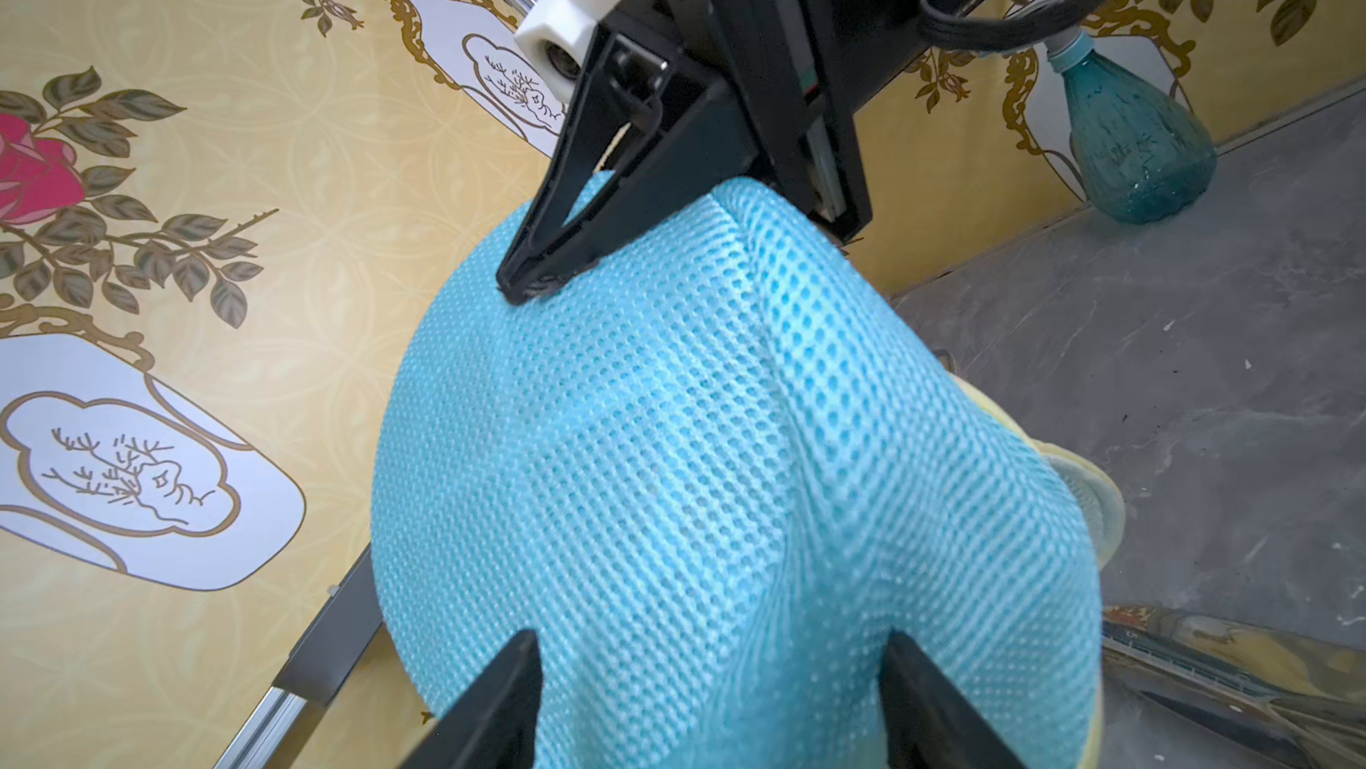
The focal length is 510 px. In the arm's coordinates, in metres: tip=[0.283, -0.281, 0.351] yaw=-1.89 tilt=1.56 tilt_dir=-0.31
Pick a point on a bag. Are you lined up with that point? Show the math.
Bag: at (718, 480)
Spot straight below the gripper: (711, 665)
Error right in the picture ~ 0.020 m
Error up in the picture ~ 0.020 m
Picture right, in the arm's axes = (cos(yaw), sin(yaw)) = (cos(-1.89), sin(-1.89)) = (-0.314, -0.949)
Picture up, in the arm's axes = (-sin(yaw), cos(yaw)) = (0.949, -0.314)
Move = error right * picture right + error up * picture up = 0.020 * (-0.314, -0.949) + 0.020 * (0.949, -0.314) = (0.013, -0.025) m
Target = tip + move = (0.283, -0.281) + (0.013, -0.025) = (0.296, -0.306) m
Distance to move = sqrt(0.013**2 + (-0.025)**2) = 0.028 m
Lined up (within 0.02 m)? 0.028 >= 0.02, so no
